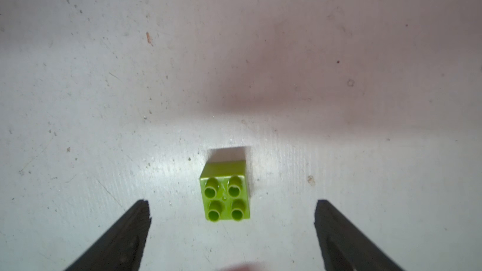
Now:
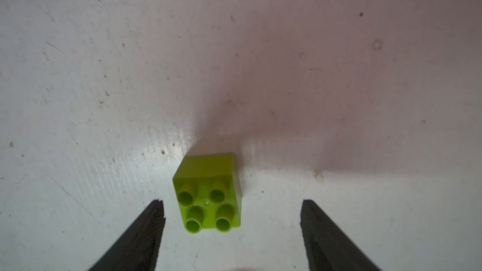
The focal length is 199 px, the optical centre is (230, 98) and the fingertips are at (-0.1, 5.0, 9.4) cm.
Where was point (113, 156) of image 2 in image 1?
[149, 161]
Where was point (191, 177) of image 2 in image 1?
[213, 177]
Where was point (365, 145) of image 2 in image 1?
[346, 157]
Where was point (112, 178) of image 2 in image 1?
[146, 179]
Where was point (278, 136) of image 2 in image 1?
[280, 148]
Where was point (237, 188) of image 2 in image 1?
[247, 189]
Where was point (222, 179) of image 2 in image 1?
[238, 179]
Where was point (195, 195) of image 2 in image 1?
[216, 190]
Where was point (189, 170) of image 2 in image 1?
[210, 172]
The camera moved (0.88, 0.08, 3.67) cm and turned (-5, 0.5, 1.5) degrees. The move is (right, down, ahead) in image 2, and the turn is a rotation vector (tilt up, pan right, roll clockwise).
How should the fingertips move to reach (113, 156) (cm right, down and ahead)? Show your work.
Same point in image 1: (149, 161)
Lens distortion: small
Corrected for the turn = (149, 161) rotated by (5, -0.5, -1.5) degrees = (150, 145)
Parallax in x = 150 - 113 = 37 px
Pixels from centre = 150 - 230 = -80 px
Depth = (focal length · move right - pixels from centre · move ahead) / parallax = (199 · 0.88 - (-80) · 3.67) / 37 = (175.12 - (-293.6)) / 37 = 468.72 / 37 = 12.7 cm
Right of the camera ≈ -7.4 cm
Down from the camera ≈ 3.5 cm
From the fingertips = (right, down, depth) - fingertips = (-7.4, 3.5, 12.7) - (-0.1, 5.0, 9.4) = (-7.3, -1.5, 3.3) cm
If I closed now, would that point be between the fingertips? no
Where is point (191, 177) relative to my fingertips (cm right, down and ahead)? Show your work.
Same point in image 1: (213, 177)
Lens distortion: small
Corrected for the turn = (213, 177) rotated by (5, -0.5, -1.5) degrees = (214, 158)
Parallax in x = 214 - 191 = 23 px
Pixels from centre = 214 - 230 = -16 px
Depth = (focal length · move right - pixels from centre · move ahead) / parallax = (199 · 0.88 - (-16) · 3.67) / 23 = (175.12 - (-58.72)) / 23 = 233.84 / 23 = 10.2 cm
Right of the camera ≈ -2.0 cm
Down from the camera ≈ 3.8 cm
From the fingertips = (right, down, depth) - fingertips = (-2.0, 3.8, 10.2) - (-0.1, 5.0, 9.4) = (-1.9, -1.2, 0.8) cm
If I closed now, would that point be between the fingertips? maybe
